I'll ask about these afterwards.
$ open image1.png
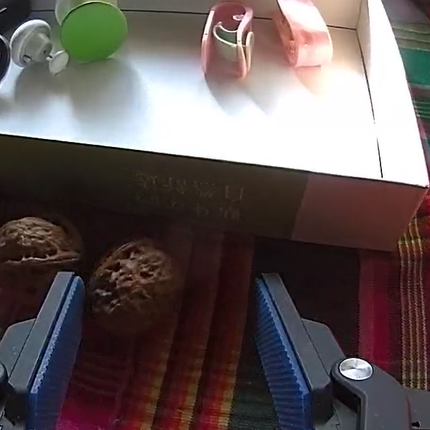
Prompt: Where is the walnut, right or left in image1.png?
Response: left

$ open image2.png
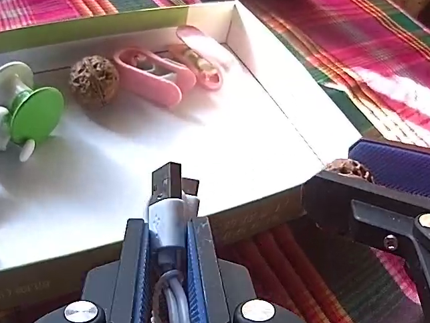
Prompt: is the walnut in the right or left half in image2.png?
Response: left

